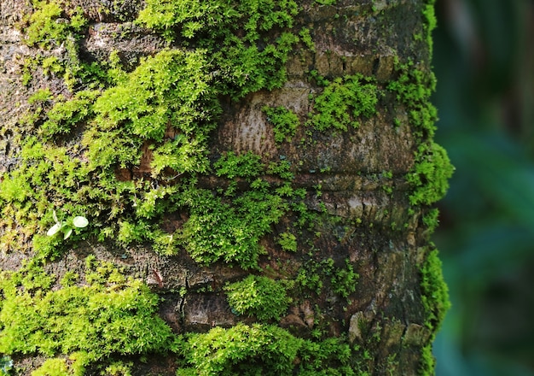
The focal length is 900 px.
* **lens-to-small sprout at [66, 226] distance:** 0.296 m
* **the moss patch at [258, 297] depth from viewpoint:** 0.296 m
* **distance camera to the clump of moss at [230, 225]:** 0.299 m
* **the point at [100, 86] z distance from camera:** 0.299 m
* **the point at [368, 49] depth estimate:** 0.317 m
